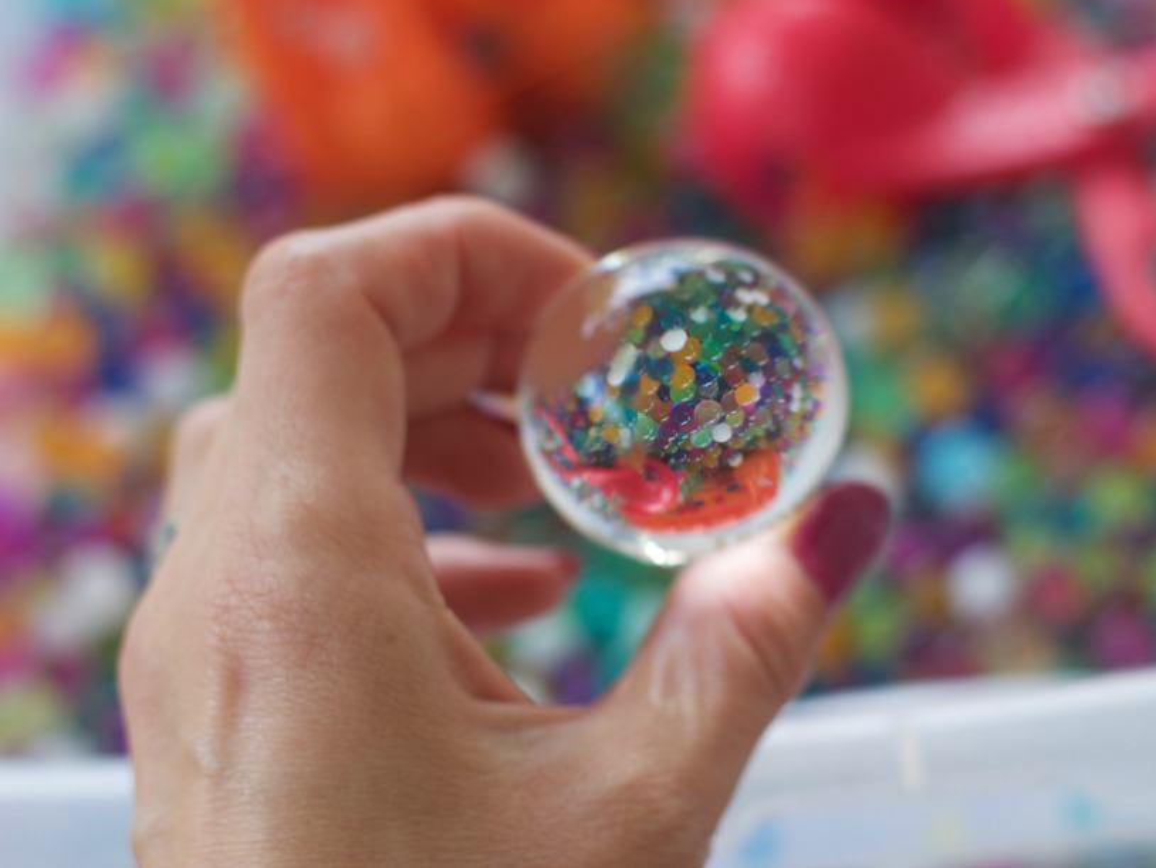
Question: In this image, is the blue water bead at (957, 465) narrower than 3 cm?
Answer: Yes.

